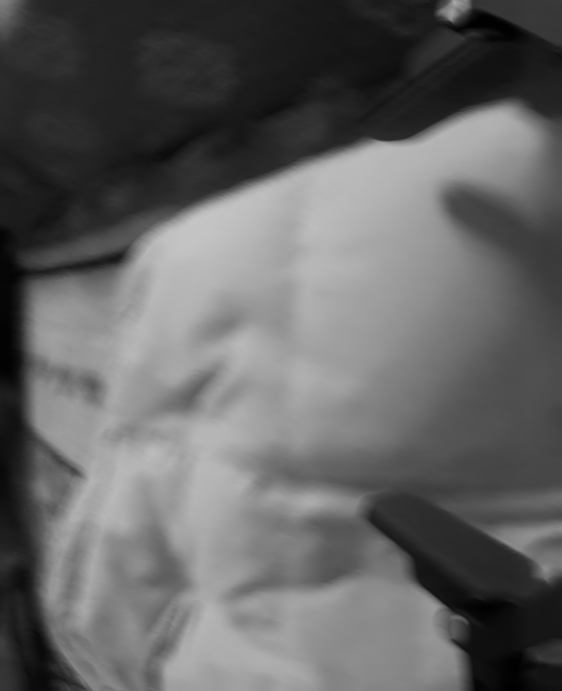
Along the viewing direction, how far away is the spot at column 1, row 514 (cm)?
About 75.9 cm.
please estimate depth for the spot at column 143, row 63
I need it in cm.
About 24.7 cm.
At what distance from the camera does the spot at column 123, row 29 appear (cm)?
About 21.4 cm.
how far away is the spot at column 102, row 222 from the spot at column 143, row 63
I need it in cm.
About 24.4 cm.
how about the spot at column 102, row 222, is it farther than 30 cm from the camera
Yes.
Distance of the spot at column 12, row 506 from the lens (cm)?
About 78.9 cm.
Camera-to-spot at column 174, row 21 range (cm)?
About 20.5 cm.
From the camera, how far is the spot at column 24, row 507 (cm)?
About 73.5 cm.
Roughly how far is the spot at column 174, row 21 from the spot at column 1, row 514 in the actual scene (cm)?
About 98.8 cm.
